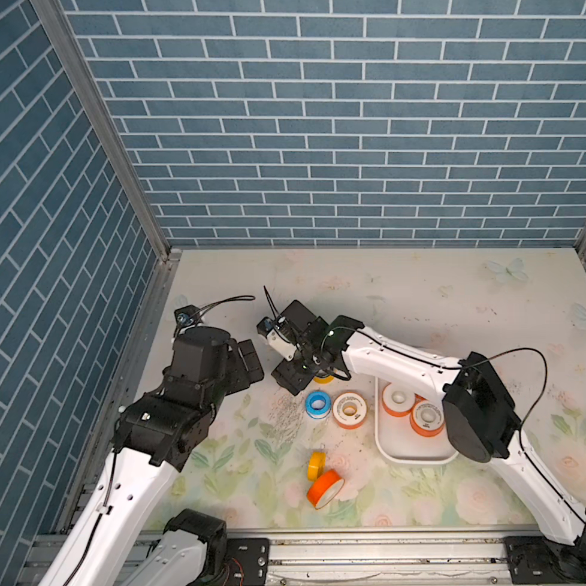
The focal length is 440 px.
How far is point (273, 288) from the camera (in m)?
1.150
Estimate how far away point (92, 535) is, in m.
0.423
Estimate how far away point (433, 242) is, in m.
1.272
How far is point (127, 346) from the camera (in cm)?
108.8
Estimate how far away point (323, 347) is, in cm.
67.4
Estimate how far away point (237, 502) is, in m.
0.821
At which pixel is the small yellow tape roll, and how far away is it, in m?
(316, 464), 0.815 m
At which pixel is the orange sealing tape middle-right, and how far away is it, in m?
(349, 410), 0.926 m
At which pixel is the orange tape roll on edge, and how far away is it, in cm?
(326, 487), 77.0 cm
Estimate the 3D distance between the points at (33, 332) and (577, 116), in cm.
116.8
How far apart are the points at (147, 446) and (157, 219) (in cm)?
85.6
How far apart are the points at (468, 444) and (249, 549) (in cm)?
44.4
